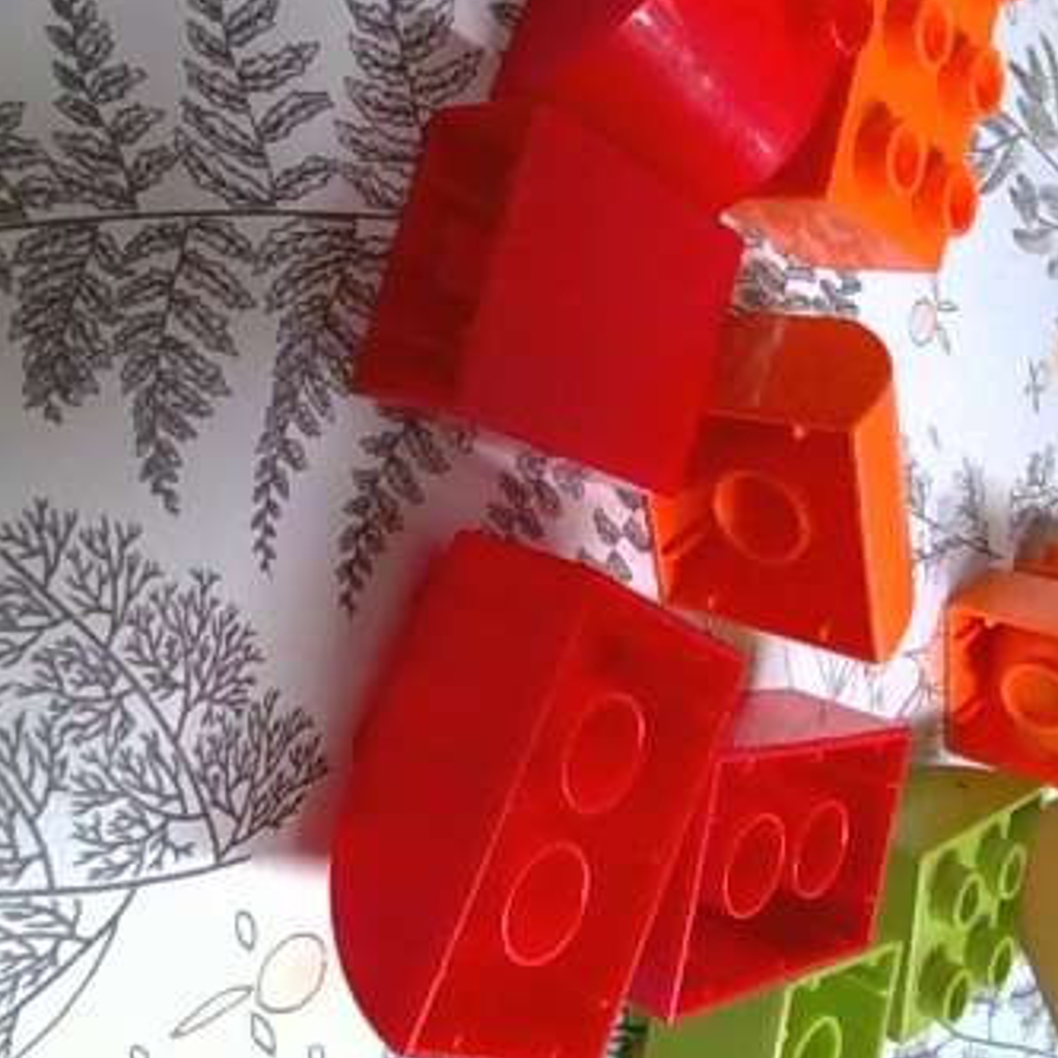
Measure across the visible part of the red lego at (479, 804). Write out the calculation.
True size ≈ 3.6 cm
Edges: (354, 758), (667, 873)
Size in pixels = √((667 − 354)² + (873 − 758)²) = 333 px
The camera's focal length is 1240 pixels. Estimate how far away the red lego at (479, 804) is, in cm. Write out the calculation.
Depth = focal length × true size ÷ size in pixels = 1240 × 3.6 ÷ 333 = 13.4 cm
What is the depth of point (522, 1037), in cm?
12.1
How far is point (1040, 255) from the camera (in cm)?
23.2
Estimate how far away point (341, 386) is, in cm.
12.6
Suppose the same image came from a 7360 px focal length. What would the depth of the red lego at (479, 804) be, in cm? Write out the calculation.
Depth = focal length × true size ÷ size in pixels = 7360 × 3.6 ÷ 333 = 79.6 cm
